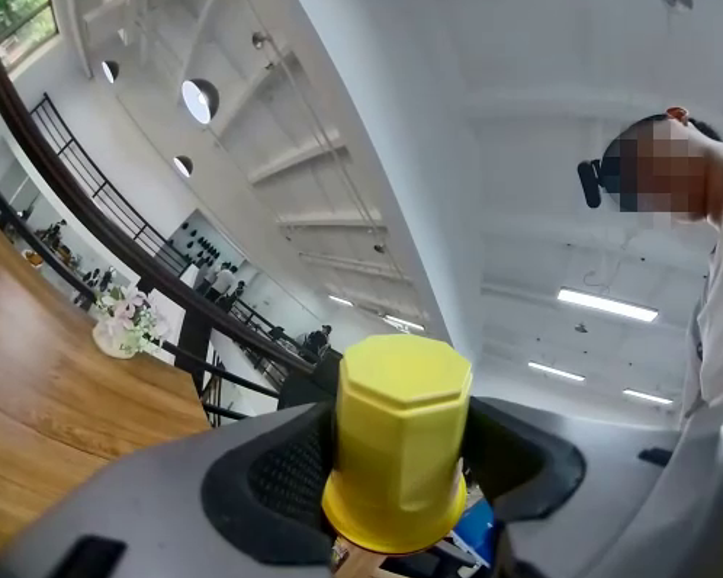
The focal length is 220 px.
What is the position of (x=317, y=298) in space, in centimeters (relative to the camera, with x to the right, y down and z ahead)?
(-167.3, 35.6, 825.3)

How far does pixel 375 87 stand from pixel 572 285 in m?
3.557

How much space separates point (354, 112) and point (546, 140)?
2.045 metres

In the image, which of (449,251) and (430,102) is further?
(449,251)

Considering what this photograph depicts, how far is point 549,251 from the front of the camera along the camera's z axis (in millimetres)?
2357

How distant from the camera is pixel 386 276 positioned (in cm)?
514.5

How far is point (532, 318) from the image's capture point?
11.080ft

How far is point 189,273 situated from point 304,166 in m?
3.678

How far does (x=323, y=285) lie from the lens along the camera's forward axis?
313.72 inches

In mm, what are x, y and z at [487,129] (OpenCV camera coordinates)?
(1319, -1771, 1835)

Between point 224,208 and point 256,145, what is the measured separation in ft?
7.202

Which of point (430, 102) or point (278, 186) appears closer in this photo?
point (430, 102)

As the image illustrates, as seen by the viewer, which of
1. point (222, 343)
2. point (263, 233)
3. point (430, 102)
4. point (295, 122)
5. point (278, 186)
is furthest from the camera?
point (263, 233)

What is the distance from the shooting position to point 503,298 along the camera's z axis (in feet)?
11.492

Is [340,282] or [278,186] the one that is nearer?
[278,186]

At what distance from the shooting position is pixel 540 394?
3.912m

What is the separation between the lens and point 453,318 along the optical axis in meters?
2.760

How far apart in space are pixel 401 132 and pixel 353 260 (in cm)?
455.5

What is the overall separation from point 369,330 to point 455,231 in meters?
5.146

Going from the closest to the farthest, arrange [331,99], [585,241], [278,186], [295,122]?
[331,99] → [585,241] → [295,122] → [278,186]

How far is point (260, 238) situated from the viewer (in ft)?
22.071

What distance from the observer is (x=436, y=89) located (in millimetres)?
1462

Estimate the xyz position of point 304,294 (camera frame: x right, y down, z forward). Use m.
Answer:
(-2.138, 0.189, 8.126)
